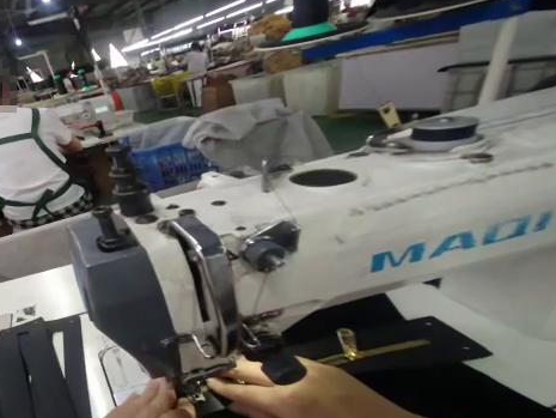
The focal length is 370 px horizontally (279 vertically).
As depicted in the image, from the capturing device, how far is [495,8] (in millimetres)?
632

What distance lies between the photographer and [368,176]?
22.9 cm

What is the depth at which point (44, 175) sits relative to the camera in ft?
3.880

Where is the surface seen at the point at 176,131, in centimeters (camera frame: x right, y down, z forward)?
(-43.9, -48.6, 178.5)

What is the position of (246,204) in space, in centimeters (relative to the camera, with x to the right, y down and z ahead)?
(-1.5, -0.4, 20.1)

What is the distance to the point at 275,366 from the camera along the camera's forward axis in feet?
0.647

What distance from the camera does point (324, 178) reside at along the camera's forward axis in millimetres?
228

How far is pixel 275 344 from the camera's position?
0.725 feet

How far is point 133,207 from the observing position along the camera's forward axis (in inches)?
7.41

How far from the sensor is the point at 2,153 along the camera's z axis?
1.112 metres

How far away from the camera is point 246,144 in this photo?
4.864 feet
